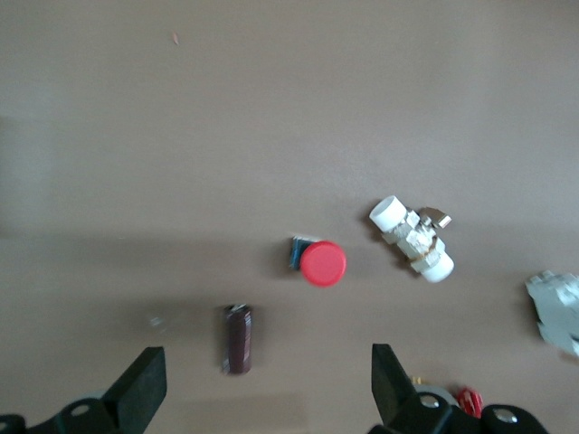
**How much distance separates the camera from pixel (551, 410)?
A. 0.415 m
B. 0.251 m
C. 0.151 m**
A

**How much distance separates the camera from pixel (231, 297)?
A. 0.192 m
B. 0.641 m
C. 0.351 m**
C

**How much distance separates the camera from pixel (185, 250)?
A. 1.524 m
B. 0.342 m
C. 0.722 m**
B

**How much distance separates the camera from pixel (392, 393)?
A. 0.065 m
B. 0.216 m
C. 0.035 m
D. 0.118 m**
D

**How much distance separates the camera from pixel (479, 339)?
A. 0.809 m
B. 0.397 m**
B

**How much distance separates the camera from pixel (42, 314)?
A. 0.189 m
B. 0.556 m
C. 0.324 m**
C

